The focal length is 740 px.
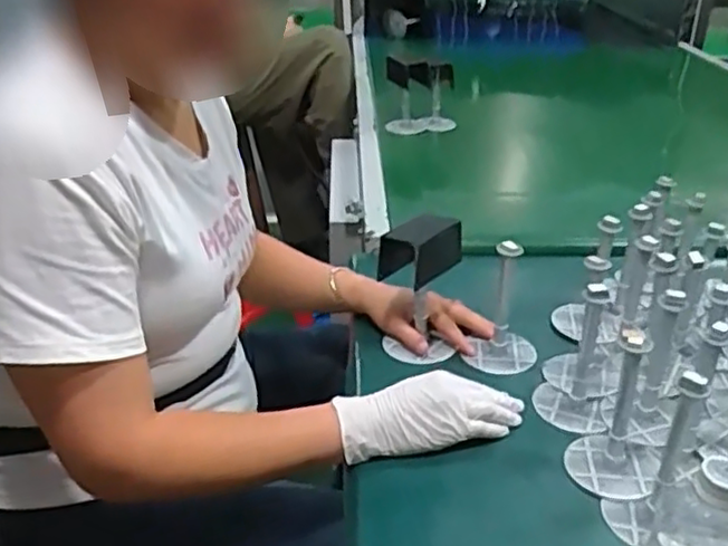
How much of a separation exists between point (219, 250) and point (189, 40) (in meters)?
0.22

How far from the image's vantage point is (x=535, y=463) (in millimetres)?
731

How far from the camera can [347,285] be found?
100.0cm

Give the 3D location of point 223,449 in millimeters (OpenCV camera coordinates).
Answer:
(-130, 165, 697)

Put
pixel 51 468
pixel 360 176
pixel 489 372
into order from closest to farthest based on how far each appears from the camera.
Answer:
pixel 51 468 → pixel 489 372 → pixel 360 176

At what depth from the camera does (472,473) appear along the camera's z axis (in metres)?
0.72

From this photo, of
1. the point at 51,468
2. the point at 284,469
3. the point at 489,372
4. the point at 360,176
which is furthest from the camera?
the point at 360,176

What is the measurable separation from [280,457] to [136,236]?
24.7 centimetres

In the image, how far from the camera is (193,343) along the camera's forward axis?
81.4 cm

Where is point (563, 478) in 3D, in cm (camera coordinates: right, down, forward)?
(19.6, 20.2, 71.1)

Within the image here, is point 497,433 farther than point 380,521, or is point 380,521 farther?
point 497,433

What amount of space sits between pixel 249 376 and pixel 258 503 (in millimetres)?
182

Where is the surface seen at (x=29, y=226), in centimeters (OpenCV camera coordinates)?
(-26.6, -3.7, 61.0)

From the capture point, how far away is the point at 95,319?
0.64 metres

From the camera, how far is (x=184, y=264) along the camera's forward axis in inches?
28.49

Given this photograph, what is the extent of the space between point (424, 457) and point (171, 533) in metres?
0.30

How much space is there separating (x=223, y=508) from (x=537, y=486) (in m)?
0.35

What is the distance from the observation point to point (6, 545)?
827 mm

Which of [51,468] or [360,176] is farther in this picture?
[360,176]

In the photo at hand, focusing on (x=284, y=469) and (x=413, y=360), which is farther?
(x=413, y=360)

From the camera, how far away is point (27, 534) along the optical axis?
820mm

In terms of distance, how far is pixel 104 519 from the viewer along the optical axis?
818 millimetres

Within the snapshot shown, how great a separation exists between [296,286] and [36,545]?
1.399 feet
